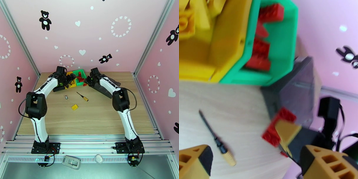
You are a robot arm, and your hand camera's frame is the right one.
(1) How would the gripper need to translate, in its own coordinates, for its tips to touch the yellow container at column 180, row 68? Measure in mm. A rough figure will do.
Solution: left by 87, up by 53, forward by 61
